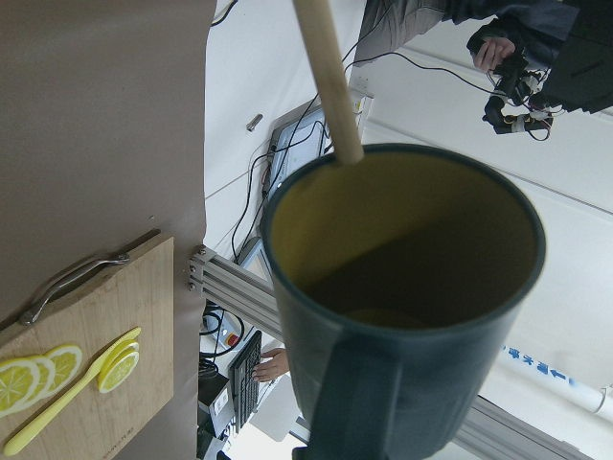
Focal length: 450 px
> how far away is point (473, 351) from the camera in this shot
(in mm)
~107 mm.
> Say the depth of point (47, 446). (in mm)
~486 mm.
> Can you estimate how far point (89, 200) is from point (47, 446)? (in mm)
~287 mm.
